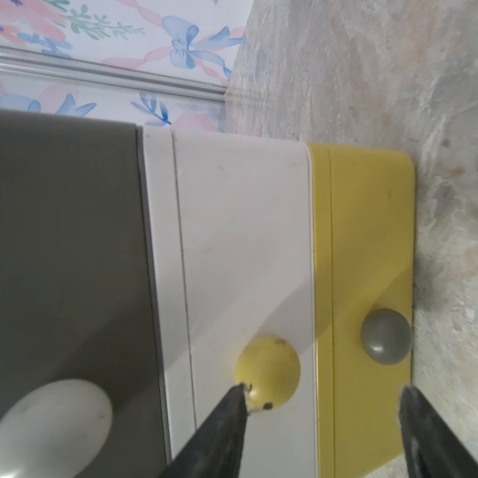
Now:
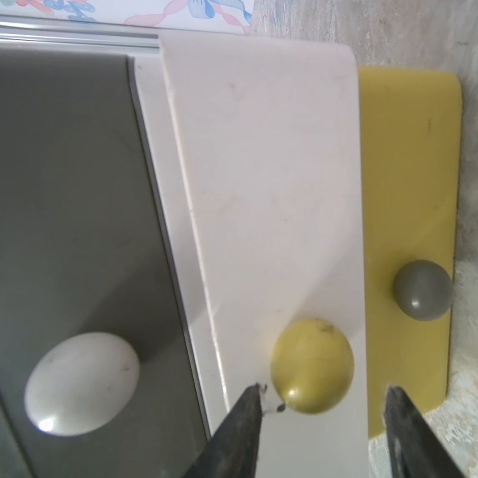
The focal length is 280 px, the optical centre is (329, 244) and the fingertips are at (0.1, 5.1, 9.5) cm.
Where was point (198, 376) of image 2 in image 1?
[168, 425]
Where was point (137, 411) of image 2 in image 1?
[109, 467]
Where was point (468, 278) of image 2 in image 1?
[422, 331]
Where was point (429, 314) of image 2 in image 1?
[391, 358]
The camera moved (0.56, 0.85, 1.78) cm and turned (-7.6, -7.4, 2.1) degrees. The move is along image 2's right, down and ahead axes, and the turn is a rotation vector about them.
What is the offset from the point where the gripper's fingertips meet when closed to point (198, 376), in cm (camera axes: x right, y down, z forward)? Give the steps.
In image 1: (168, 425)
Lens distortion: small
Without the rotation = (168, 425) rotated by (7.6, 7.4, -2.1) degrees = (227, 372)
Disparity in x = 227 - 198 = 29 px
Pixels from centre = 227 - 329 = -102 px
Depth = (focal length * move right - pixels from centre * move ahead) / disparity = (280 * 0.56 - (-102) * 1.78) / 29 = (156.8 - (-181.56)) / 29 = 338.36 / 29 = 11.7 cm
Right of the camera ≈ -5.5 cm
Down from the camera ≈ 5.2 cm
Offset = (right, down, depth) - fingertips = (-5.5, 5.2, 11.7) - (0.1, 5.1, 9.5) = (-5.6, 0.1, 2.2) cm
Between the fingers? no
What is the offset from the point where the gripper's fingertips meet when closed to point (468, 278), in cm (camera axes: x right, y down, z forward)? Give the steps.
In image 1: (422, 331)
Lens distortion: small, but non-square pixels can throw off triangulation
Estimated depth ≈ 15.9 cm
Right of the camera = (x - centre x) * depth / focal length = (468 - 329) * 15.9 / 280 = 7.9 cm
Down from the camera = (y - centre y) * depth / focal length = (278 - 244) * 15.9 / 280 = 1.9 cm
Offset = (right, down, depth) - fingertips = (7.9, 1.9, 15.9) - (0.1, 5.1, 9.5) = (7.8, -3.2, 6.4) cm
Between the fingers? no
